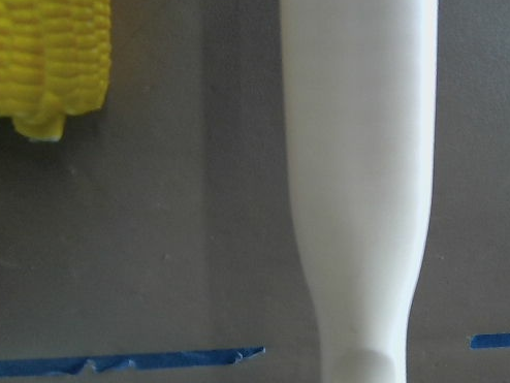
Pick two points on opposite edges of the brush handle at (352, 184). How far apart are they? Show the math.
Real size ≈ 3.5 cm
Endpoints: (290, 184), (431, 184)
Size in pixels = 431 − 290 = 141 px
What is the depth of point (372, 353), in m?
0.116
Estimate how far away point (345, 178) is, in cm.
11.1
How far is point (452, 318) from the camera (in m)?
0.274
